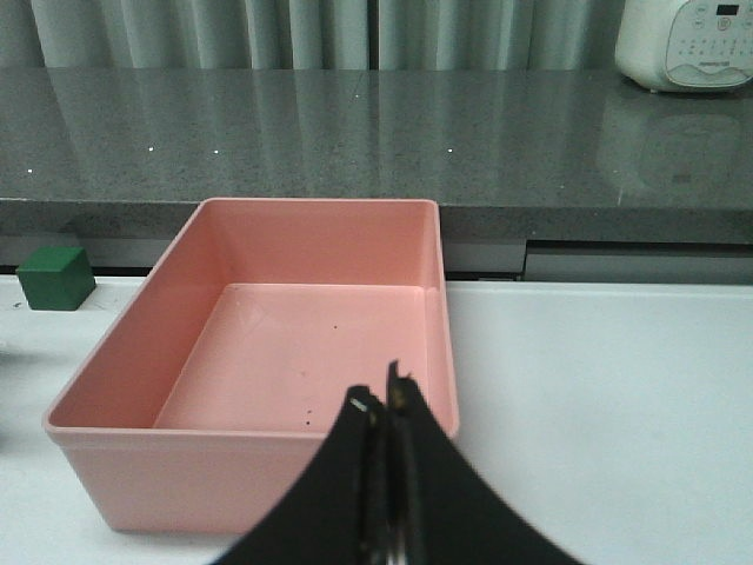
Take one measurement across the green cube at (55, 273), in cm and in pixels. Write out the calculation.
Actual size ≈ 6.7 cm
Endpoints: (55, 246), (55, 310)
Apparent size = 310 - 246 = 64 px
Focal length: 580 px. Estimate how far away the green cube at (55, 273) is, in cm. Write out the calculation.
Distance = focal length * actual size / apparent size = 580 * 6.7 / 64 = 60.7 cm
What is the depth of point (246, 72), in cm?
109.7
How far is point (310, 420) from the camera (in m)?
0.465
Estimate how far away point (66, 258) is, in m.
0.600
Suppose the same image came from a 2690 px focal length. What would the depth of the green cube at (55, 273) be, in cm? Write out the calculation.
Distance = focal length * actual size / apparent size = 2690 * 6.7 / 64 = 281.6 cm
